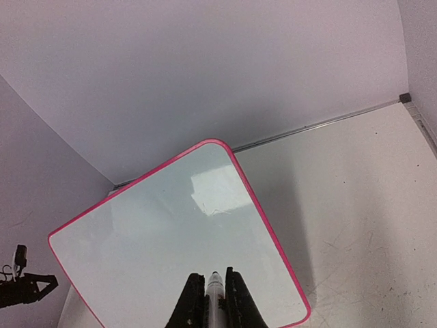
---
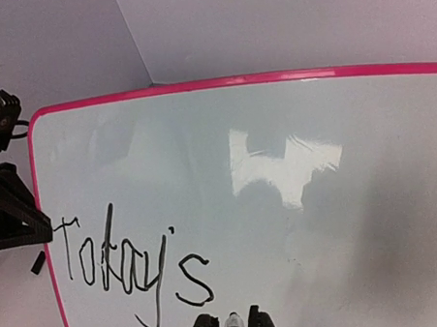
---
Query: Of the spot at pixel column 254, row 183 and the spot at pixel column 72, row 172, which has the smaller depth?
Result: The spot at pixel column 254, row 183
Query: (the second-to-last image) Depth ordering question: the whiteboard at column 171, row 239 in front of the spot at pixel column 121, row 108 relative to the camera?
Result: Yes
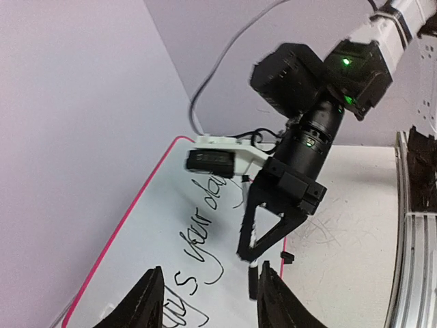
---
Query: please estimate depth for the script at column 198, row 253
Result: 338 mm
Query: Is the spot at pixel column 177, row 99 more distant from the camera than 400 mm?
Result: Yes
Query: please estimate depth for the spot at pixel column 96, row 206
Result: 629 mm
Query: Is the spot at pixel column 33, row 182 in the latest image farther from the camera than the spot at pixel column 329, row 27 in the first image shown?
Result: Yes
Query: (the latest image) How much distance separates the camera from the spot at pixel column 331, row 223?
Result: 455 mm
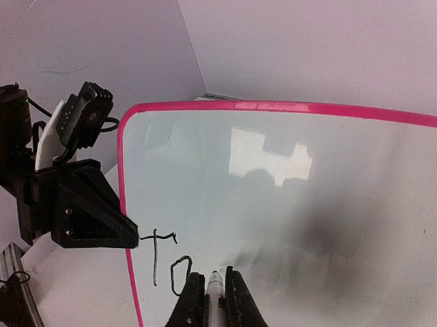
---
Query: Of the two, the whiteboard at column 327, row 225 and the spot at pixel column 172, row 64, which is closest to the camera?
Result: The whiteboard at column 327, row 225
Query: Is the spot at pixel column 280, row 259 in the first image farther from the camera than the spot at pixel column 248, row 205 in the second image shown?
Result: Yes
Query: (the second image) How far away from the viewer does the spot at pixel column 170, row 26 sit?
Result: 686 mm
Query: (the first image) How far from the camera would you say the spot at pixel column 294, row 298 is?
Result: 276 mm
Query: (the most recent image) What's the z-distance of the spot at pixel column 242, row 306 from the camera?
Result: 66 mm
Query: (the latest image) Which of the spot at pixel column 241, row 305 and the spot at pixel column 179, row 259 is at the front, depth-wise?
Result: The spot at pixel column 241, row 305
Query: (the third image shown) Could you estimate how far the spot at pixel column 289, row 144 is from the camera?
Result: 229 mm
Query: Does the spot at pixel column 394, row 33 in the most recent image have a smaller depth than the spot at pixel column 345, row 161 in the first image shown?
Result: Yes
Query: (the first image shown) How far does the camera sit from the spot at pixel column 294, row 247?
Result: 394 mm
